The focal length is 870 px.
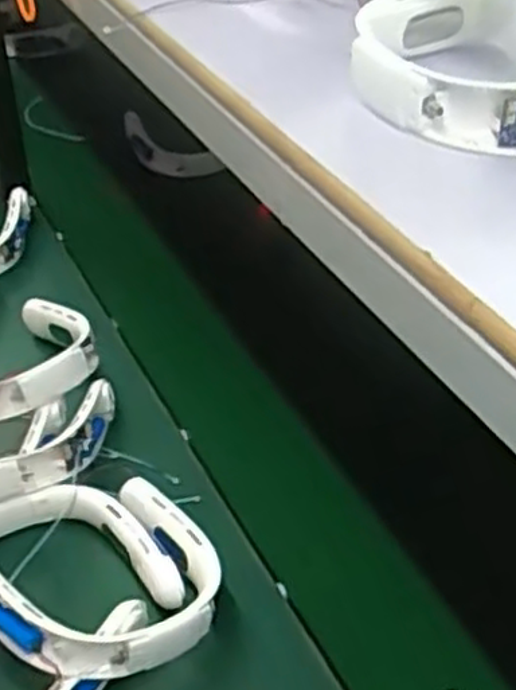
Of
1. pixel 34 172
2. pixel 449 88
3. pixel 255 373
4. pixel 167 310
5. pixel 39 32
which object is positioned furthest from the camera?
pixel 39 32

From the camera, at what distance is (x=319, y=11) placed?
0.755m

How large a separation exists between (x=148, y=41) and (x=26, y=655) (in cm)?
52.5

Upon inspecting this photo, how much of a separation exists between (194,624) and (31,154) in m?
1.048

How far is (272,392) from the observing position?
1.117 meters

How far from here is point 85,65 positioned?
6.047 ft

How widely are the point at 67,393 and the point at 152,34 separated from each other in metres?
0.433

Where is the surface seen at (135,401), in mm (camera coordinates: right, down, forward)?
(-154, 72, 1099)

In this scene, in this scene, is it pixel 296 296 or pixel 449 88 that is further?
pixel 296 296

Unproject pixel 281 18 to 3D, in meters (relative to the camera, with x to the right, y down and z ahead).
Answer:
(0.021, -0.278, 0.762)

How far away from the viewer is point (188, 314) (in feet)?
4.099

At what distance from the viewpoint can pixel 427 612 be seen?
35.87 inches

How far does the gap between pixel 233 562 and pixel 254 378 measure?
307 mm

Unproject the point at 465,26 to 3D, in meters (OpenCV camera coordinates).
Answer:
(0.159, -0.243, 0.672)

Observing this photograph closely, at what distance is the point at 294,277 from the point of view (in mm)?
1256

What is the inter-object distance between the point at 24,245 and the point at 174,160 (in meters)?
0.322

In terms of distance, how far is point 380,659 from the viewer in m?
0.894

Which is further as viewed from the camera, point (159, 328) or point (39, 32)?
point (39, 32)

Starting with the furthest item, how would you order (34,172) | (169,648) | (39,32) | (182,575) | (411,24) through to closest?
1. (39,32)
2. (34,172)
3. (182,575)
4. (169,648)
5. (411,24)

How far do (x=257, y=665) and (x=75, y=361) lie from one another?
0.406 m

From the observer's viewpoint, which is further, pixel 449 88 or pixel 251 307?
pixel 251 307

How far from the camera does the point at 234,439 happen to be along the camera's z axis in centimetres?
109.2

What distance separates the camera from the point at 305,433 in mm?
1061
